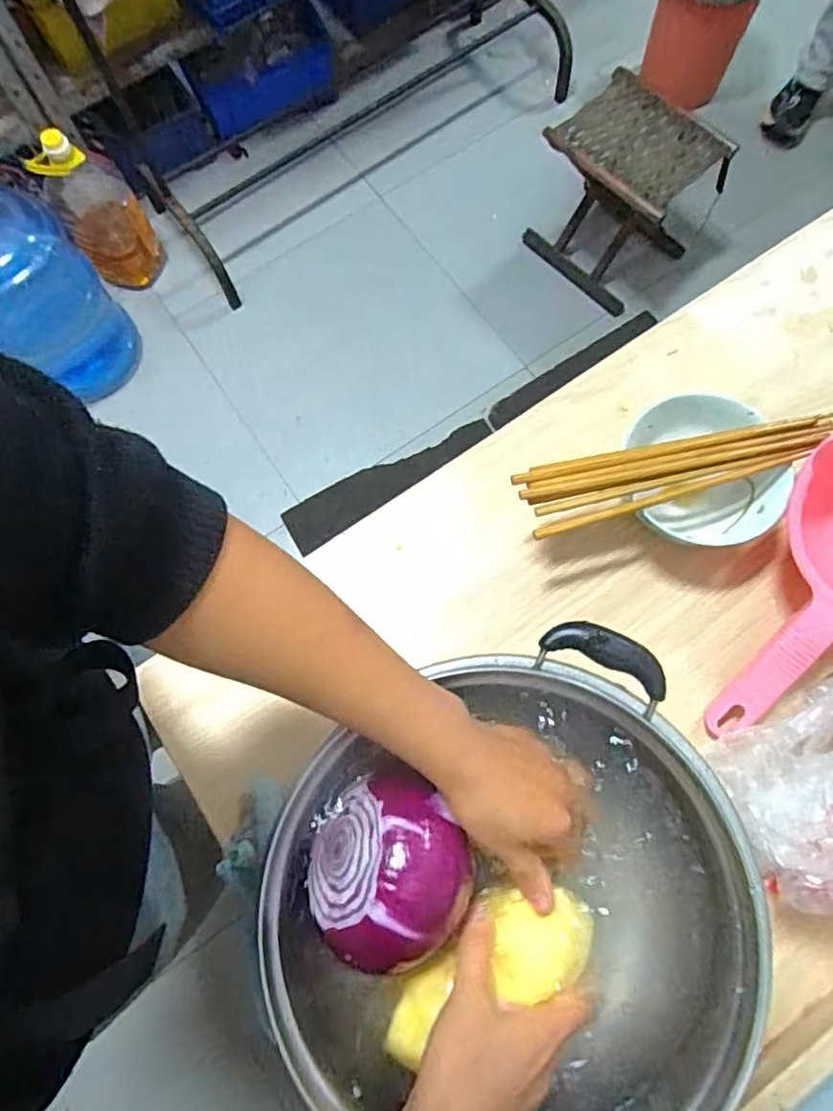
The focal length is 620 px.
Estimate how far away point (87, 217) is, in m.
1.295
